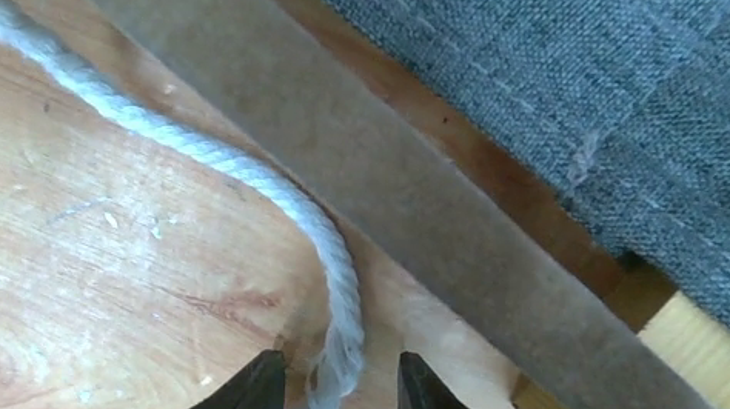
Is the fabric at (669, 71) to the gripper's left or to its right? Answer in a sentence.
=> To center on the fabric at (669, 71), the arm must translate right.
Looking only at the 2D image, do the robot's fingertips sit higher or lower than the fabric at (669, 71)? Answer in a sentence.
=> In the 2D image, the robot's fingertips appear lower than the fabric at (669, 71).
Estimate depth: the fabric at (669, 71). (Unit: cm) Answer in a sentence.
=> The photo places the fabric at (669, 71) at a depth of 7.5cm.
